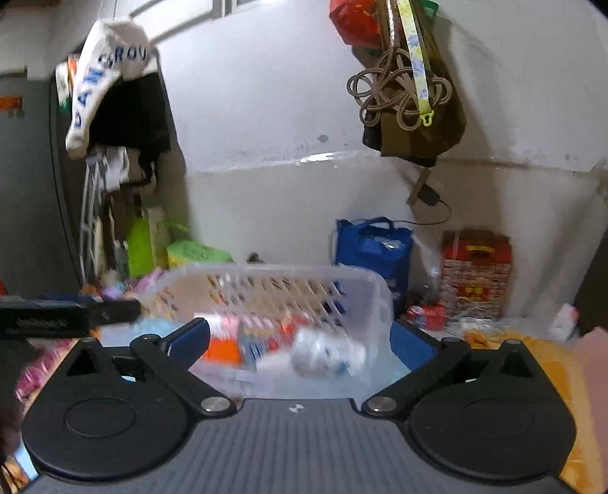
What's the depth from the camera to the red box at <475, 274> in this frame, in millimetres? 841 millimetres
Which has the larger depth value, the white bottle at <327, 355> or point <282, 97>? point <282, 97>
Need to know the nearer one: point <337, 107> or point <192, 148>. point <337, 107>
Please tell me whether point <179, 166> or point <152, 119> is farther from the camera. point <179, 166>
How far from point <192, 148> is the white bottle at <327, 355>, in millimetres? 1120 millimetres
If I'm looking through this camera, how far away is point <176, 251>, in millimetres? 1137 millimetres
